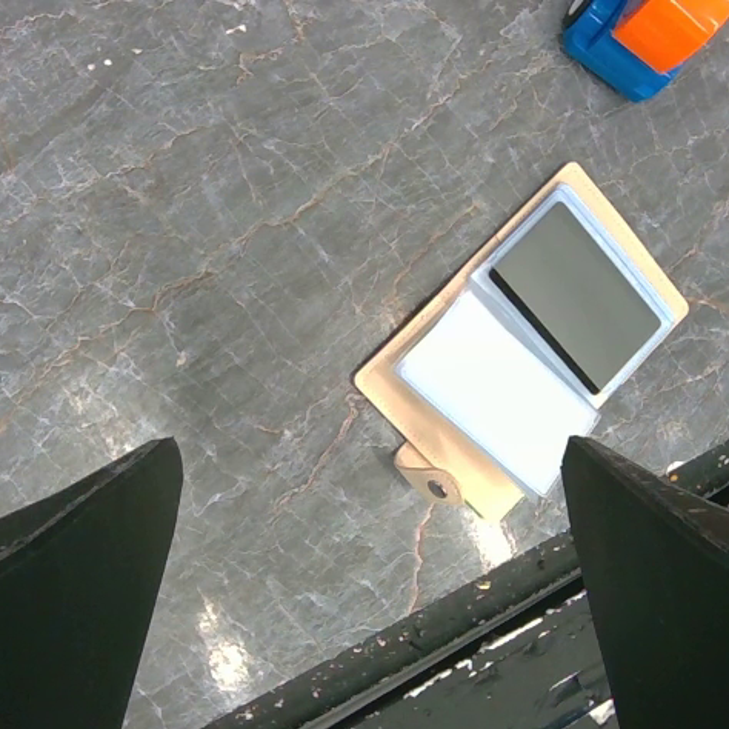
the dark card located at 575,296 left or right of hand	Right.
the dark card located at 575,296 camera distance	33.1 cm.
